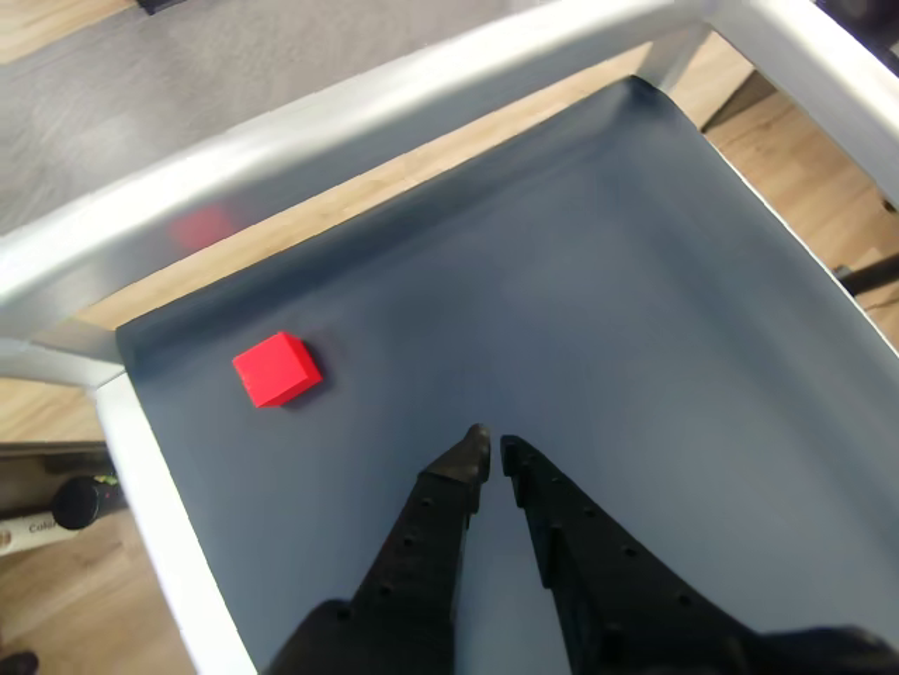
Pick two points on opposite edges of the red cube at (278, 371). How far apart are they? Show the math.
Actual span ~ 3.6 cm
Edges: (261, 341), (294, 399)
Span in pixels = sqrt((294 - 261)**2 + (399 - 341)**2) = 67 px
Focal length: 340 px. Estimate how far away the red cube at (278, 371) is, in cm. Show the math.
Depth = focal length * actual span / span in pixels = 340 * 3.6 / 67 = 18.3 cm
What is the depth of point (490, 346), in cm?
22.8
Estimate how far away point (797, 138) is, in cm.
125.2
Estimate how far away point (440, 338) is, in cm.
22.7
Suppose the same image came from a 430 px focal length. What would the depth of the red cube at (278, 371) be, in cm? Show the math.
Depth = focal length * actual span / span in pixels = 430 * 3.6 / 67 = 23.1 cm
